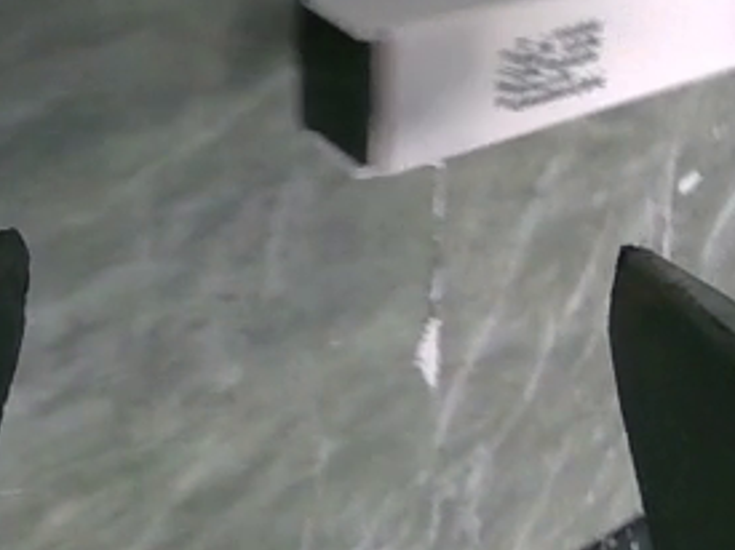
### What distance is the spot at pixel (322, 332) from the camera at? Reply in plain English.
Its depth is about 23.3 cm.

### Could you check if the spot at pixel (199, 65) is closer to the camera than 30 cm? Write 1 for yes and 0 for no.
1

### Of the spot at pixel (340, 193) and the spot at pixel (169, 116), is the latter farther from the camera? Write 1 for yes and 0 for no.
0

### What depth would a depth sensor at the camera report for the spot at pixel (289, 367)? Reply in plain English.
23.4 cm.

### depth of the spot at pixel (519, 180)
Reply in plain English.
Around 24.4 cm.

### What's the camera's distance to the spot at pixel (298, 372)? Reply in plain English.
About 23.5 cm from the camera.

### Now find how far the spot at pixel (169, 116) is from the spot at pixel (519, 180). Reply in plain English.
~9.3 cm

